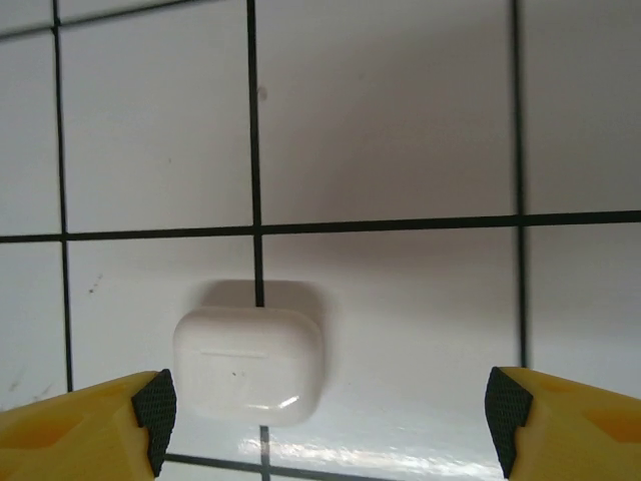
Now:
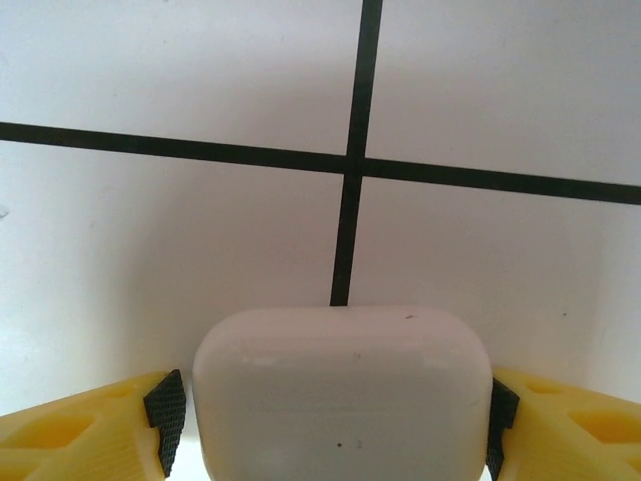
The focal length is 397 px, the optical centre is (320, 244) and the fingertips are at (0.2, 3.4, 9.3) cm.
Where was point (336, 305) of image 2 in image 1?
[255, 306]
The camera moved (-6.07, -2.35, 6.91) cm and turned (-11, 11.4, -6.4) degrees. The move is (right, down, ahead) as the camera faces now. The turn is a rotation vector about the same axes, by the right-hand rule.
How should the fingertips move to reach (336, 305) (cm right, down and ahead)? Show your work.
Match in image 1: (255, 306)
Lens distortion: small
With the camera's turn undone = (255, 306) rotated by (11, -11.4, 6.4) degrees = (168, 218)
Disparity in x = 168 − 336 = -168 px
Pixels from centre = 168 − 320 = -152 px
Depth = (focal length × move right − pixels from centre × move ahead) / disparity = (397 × (-6.07) − (-152) × 6.91) / (-168) = (-2409.79 − (-1050.32)) / (-168) = -1359.47 / (-168) = 8.1 cm
Right of the camera = (x − centre x) × depth / focal length = (336 − 320) × 8.1 / 397 = 0.3 cm
Down from the camera = (y − centre y) × depth / focal length = (305 − 244) × 8.1 / 397 = 1.2 cm
From the fingertips = (right, down, depth) − fingertips = (0.3, 1.2, 8.1) − (0.2, 3.4, 9.3) = (0.1, -2.2, -1.2) cm
Would closing now pinch that exact spot? no
